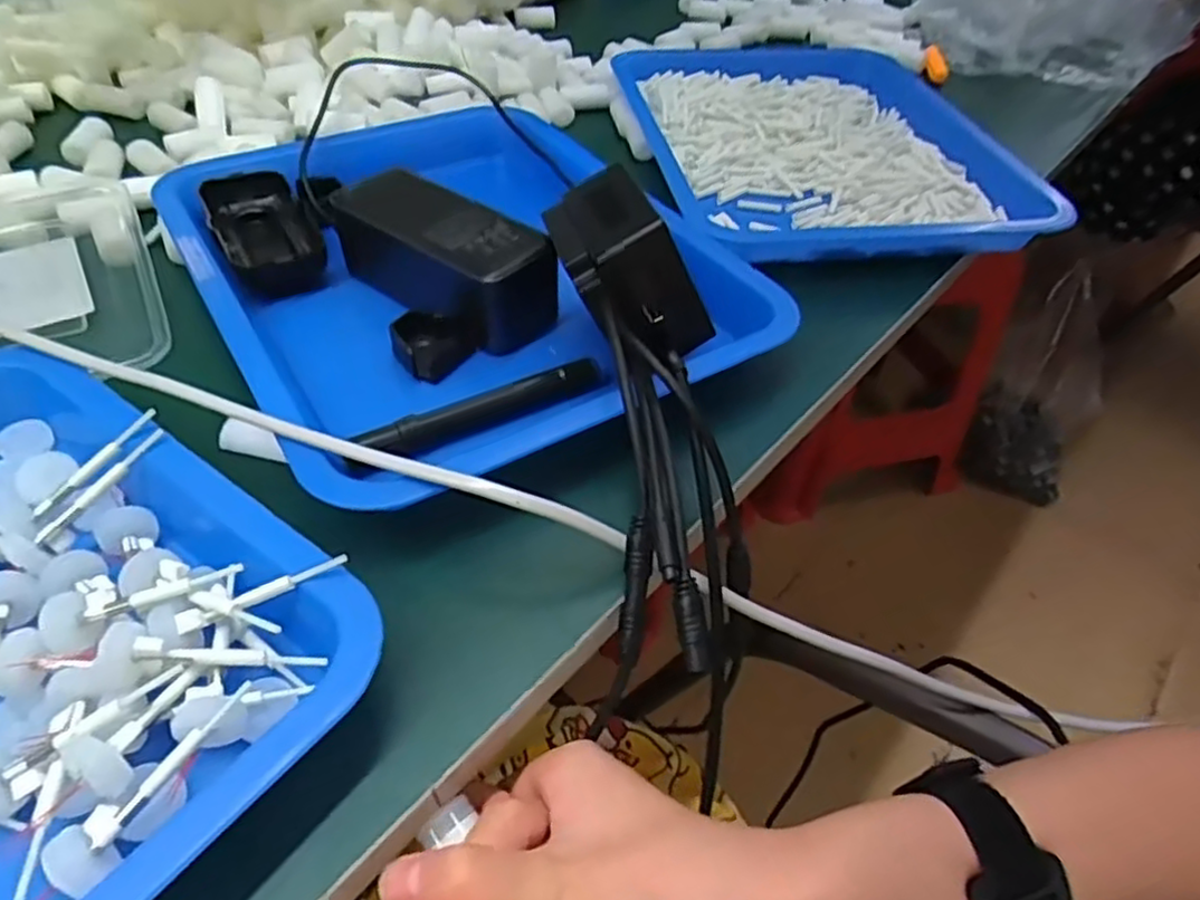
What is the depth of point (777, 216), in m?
0.546
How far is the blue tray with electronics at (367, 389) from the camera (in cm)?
40.4
